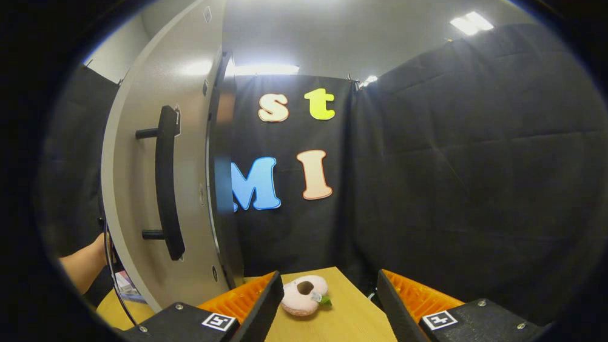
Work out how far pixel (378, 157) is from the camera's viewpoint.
~894 millimetres.
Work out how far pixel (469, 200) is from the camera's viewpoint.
~455 millimetres.
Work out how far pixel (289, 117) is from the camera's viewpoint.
~1066 millimetres.
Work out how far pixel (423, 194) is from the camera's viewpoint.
~640 millimetres.
